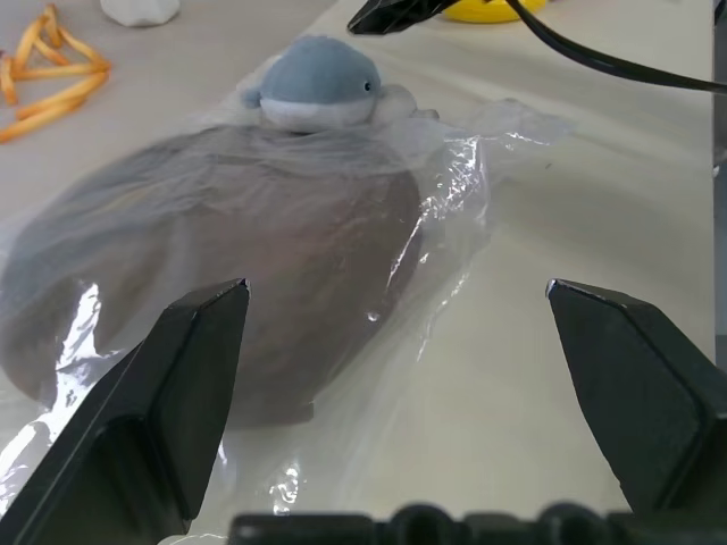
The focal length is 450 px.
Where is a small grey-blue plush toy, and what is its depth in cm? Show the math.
Position in the image: (324, 85)
Edges: (321, 36), (333, 129)
Size in pixels = √((333 - 321)² + (129 - 36)²) = 94 px
True size ≈ 6.5 cm
Depth = focal length · true size / size in pixels = 450 · 6.5 / 94 = 31.1 cm
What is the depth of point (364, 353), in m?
0.21
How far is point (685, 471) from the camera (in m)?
0.06
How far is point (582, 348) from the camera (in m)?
0.09
